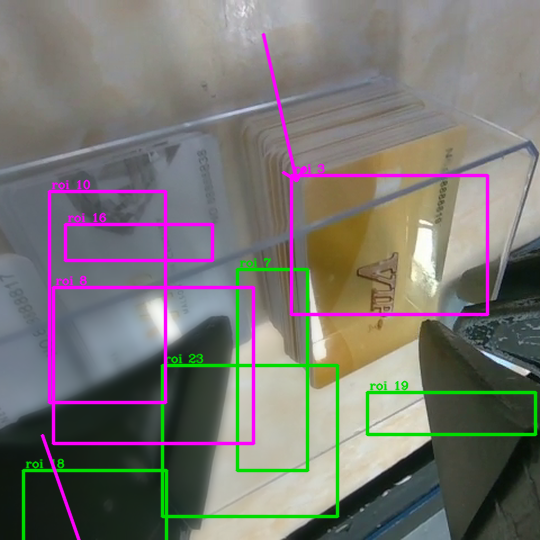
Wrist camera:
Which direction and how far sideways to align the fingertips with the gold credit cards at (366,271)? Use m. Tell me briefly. I'd say 0.014 meters right.
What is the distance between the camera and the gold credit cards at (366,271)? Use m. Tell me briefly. The camera is 0.150 meters from the gold credit cards at (366,271).
